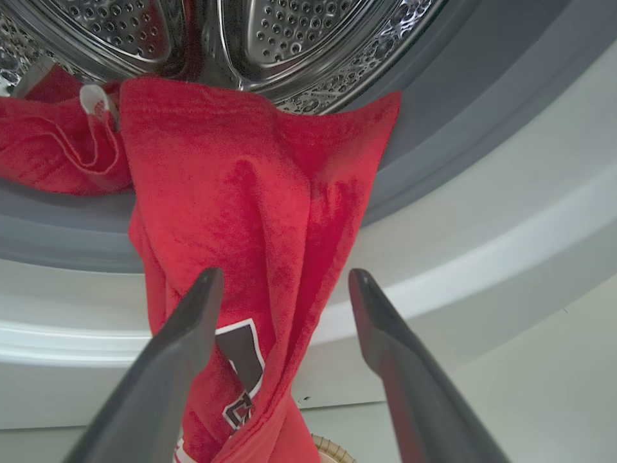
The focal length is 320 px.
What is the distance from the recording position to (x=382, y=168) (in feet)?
0.393

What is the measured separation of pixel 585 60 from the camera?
9.8 centimetres

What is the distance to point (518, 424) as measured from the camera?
0.439 m

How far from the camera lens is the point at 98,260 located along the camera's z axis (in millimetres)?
145

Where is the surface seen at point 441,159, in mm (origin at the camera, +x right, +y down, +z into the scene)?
(52, -28, 125)

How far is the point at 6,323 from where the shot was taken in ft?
0.512

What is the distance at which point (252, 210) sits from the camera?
12.9cm

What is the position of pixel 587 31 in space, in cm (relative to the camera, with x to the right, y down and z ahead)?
(8.1, -5.8, 8.9)

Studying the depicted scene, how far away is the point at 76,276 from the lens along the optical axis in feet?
0.489

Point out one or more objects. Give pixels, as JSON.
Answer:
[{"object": "grey gasket", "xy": [8, 211]}, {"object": "dimpled steel drum", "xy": [292, 38]}]

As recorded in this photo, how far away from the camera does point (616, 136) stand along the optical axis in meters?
0.122

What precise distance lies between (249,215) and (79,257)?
0.285 feet

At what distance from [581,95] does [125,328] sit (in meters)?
0.238

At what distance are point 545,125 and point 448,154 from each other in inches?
1.34
